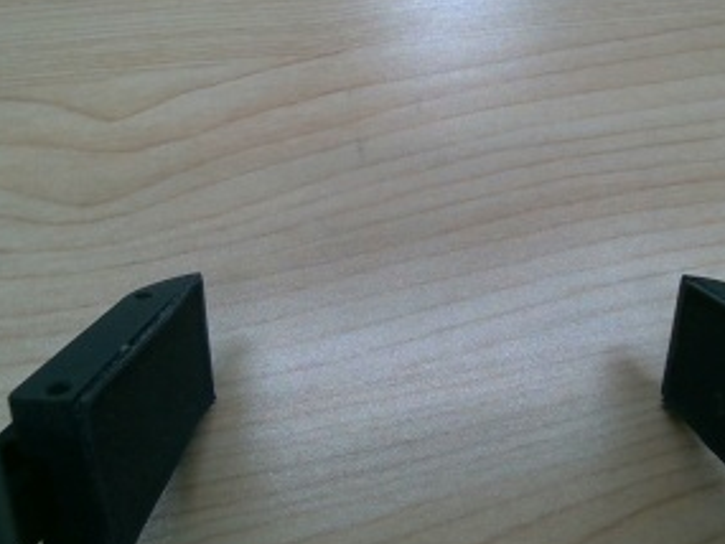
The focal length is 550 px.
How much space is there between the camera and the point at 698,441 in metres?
0.095

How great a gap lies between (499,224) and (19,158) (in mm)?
110

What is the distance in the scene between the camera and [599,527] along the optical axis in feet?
0.293

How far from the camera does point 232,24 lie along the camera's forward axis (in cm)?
14.8

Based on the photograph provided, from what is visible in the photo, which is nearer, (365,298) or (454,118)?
(365,298)

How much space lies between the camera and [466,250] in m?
0.114

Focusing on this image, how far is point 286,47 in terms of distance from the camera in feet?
0.470

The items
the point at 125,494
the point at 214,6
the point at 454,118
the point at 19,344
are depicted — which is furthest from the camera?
the point at 214,6

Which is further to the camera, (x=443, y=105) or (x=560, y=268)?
(x=443, y=105)

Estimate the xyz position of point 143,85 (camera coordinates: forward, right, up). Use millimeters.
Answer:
(139, -54, 46)

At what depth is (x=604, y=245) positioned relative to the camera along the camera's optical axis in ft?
0.373

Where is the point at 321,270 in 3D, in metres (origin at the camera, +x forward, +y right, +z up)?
(0.113, -0.008, 0.000)

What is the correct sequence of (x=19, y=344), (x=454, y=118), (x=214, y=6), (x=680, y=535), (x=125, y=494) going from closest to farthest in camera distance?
(x=125, y=494) < (x=680, y=535) < (x=19, y=344) < (x=454, y=118) < (x=214, y=6)

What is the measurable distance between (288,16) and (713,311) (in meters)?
0.125

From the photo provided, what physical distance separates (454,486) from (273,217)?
0.065m

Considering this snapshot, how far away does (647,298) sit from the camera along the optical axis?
0.354 ft

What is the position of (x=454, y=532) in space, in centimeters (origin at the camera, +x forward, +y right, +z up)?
(9.0, 1.5, -4.3)

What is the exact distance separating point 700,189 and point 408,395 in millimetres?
81

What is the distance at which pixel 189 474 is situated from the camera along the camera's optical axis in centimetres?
9.6

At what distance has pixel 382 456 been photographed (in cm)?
9.6

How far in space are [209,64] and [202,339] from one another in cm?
8.4

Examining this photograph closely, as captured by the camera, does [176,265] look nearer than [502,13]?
Yes

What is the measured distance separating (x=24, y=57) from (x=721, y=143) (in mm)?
174
